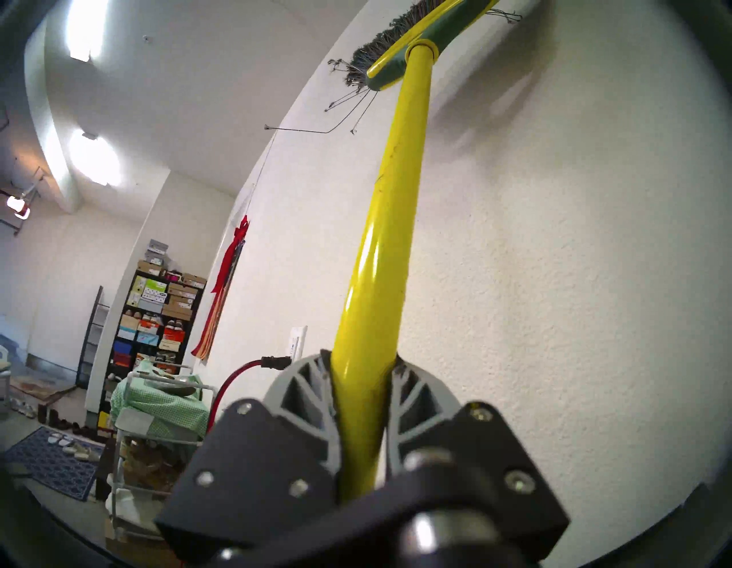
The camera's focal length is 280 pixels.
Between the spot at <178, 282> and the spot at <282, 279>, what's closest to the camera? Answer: Looks like the spot at <282, 279>.
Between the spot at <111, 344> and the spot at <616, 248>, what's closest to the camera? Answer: Looks like the spot at <616, 248>.
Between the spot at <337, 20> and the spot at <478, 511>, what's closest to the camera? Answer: Looks like the spot at <478, 511>.
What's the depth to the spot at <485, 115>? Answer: 0.340 metres.
